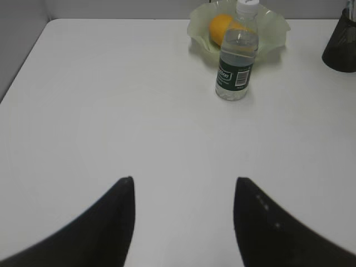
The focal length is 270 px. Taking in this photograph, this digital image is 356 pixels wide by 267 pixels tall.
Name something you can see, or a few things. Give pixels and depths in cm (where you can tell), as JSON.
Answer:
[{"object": "plate", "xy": [279, 25], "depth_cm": 59.1}, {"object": "upright water bottle", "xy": [237, 61]}, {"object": "mango", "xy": [220, 25], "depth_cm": 58.1}]

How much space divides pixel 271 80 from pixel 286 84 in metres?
0.030

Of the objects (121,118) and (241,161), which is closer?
(241,161)

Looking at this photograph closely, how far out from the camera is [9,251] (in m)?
0.324

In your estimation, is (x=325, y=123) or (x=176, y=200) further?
(x=325, y=123)

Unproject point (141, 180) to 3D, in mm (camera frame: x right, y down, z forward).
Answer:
(-51, 80, 386)

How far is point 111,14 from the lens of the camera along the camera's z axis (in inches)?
26.84

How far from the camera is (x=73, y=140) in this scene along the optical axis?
0.433m

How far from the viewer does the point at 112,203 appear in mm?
93

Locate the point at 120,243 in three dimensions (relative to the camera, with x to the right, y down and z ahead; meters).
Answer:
(-0.020, 0.042, 0.097)

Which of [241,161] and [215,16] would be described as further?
[215,16]

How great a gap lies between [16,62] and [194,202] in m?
0.445

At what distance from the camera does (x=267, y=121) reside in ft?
1.523

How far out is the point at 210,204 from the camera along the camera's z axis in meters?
0.364

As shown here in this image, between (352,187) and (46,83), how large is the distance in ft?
1.761

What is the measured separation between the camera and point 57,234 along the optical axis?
76mm

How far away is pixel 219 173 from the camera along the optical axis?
395mm

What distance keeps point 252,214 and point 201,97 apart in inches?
16.44
